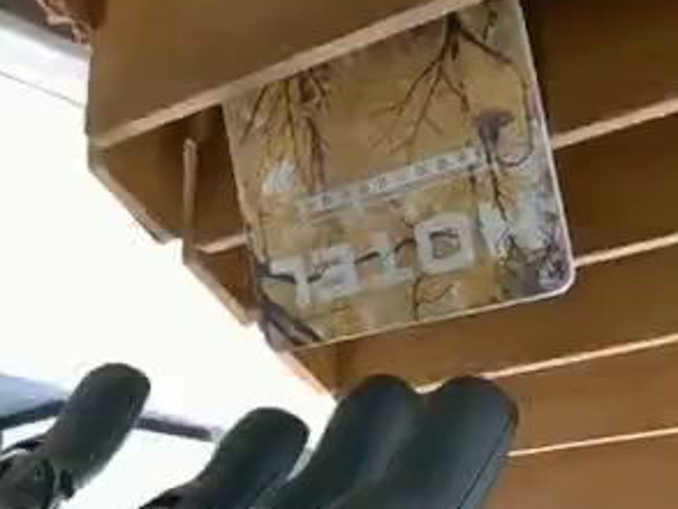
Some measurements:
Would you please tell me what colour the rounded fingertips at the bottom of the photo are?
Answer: Dark grey or black
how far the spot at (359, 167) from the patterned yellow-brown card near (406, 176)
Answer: Around 0.8 cm.
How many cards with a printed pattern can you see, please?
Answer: Just one
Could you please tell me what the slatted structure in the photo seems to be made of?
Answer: Brown wood
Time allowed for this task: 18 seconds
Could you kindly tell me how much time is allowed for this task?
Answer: The time allowed for this task is 18 seconds.
